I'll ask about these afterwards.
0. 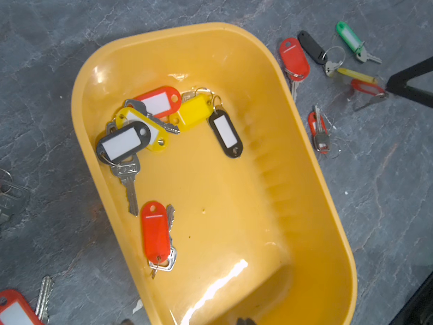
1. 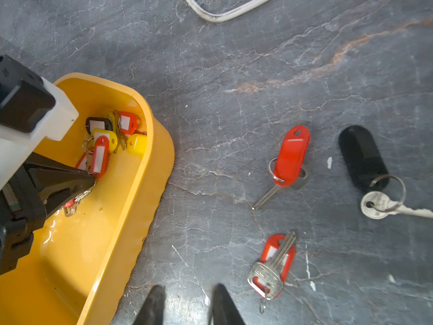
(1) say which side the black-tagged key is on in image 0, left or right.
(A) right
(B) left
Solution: (A)
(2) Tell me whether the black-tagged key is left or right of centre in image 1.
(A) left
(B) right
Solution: (B)
